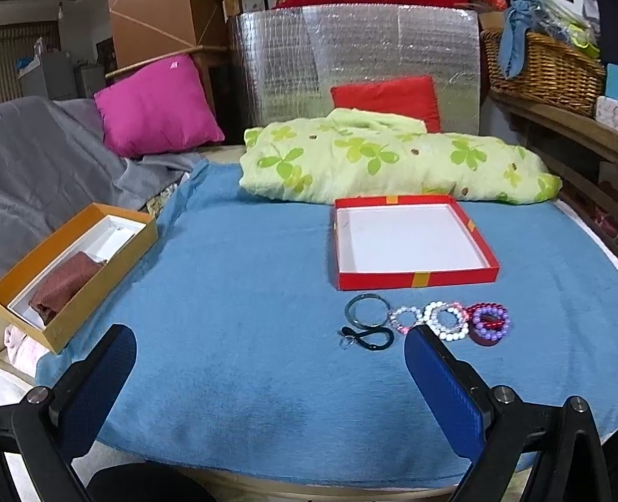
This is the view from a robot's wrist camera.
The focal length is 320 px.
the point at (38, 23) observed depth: 241.8 cm
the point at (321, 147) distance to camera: 70.8 cm
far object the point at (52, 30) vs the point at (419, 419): The point at (52, 30)
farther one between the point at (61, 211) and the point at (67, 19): The point at (67, 19)
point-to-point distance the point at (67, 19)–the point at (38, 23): 49.2 cm
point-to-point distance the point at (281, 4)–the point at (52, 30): 481.5 cm
